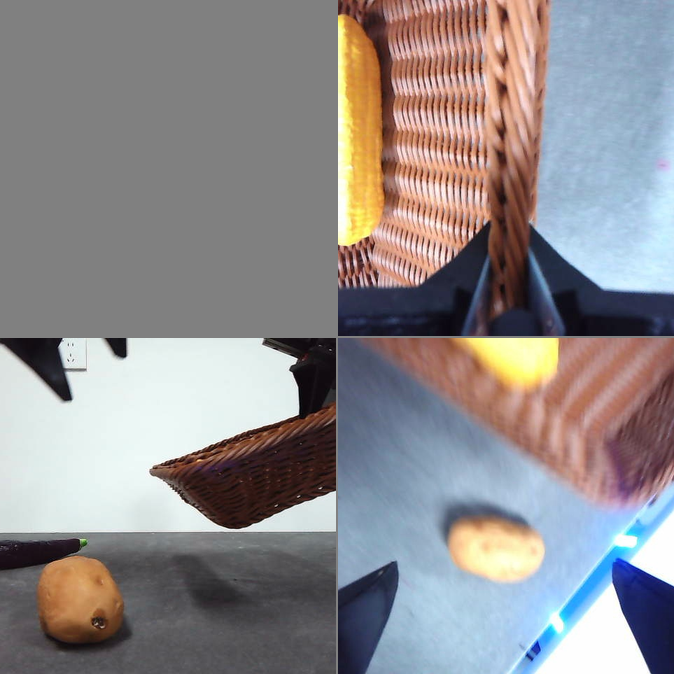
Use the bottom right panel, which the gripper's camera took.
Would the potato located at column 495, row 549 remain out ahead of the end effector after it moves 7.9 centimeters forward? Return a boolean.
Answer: true
